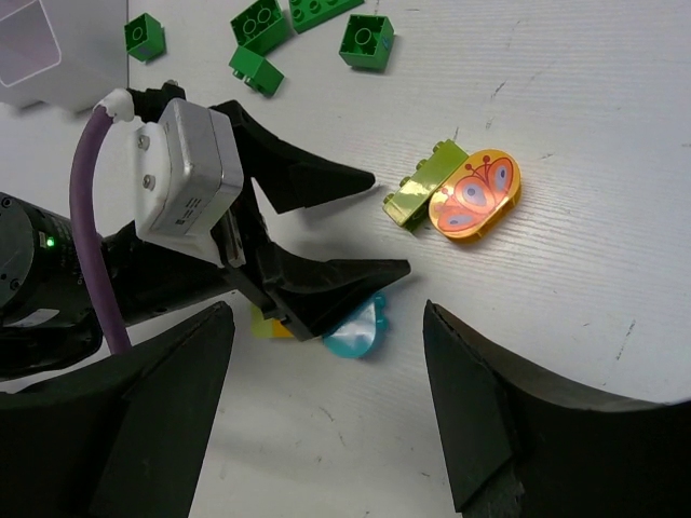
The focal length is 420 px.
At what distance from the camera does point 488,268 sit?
0.290 metres

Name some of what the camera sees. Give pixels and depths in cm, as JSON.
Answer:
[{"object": "cyan lego", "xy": [356, 329], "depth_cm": 29.2}]

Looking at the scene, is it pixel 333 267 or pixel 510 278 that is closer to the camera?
pixel 333 267

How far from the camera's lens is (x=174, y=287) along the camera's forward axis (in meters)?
0.238

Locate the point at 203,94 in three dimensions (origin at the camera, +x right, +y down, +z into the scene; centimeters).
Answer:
(-13.8, -16.6, 40.7)

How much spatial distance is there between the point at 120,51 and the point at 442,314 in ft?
1.568

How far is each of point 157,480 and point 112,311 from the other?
0.110m

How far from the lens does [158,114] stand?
0.559 feet

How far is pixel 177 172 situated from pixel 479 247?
0.210 m

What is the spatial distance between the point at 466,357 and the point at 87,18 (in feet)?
1.629

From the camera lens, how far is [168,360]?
94mm

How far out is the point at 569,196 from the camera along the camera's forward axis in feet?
0.897

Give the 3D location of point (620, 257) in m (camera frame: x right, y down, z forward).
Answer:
(0.170, -0.005, 0.259)

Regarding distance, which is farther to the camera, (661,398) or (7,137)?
(7,137)

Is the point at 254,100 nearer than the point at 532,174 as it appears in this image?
No

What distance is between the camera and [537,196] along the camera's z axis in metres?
0.281

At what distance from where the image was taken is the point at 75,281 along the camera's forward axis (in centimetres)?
19.0

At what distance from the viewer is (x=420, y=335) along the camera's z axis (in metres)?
0.305
